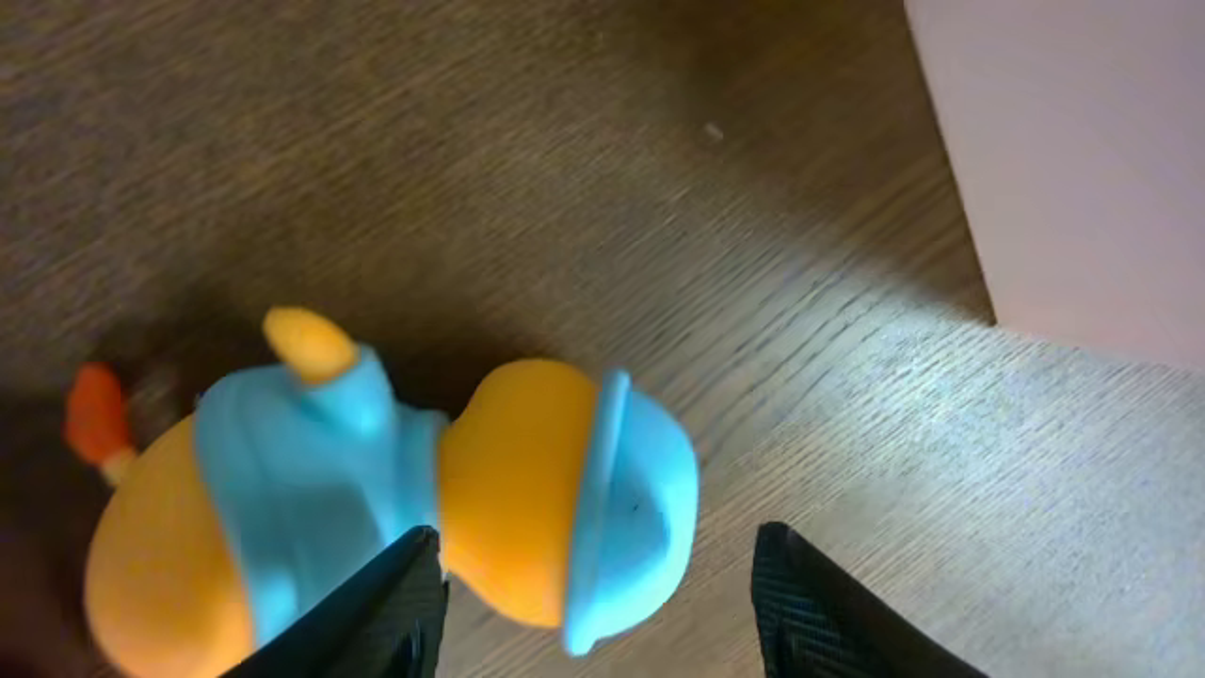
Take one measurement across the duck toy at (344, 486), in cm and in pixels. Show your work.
Actual size: about 9.9 cm
Opposite edges: (110, 501), (694, 465)
Apparent size = sqrt((694 - 110)^2 + (501 - 465)^2) = 585 px
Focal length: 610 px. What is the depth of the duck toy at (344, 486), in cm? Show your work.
Distance = focal length * actual size / apparent size = 610 * 9.9 / 585 = 10.3 cm
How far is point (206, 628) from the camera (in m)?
0.092
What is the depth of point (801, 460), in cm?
17.1
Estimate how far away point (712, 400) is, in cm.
16.0
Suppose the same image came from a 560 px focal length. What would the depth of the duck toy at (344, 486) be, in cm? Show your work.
Distance = focal length * actual size / apparent size = 560 * 9.9 / 585 = 9.5 cm
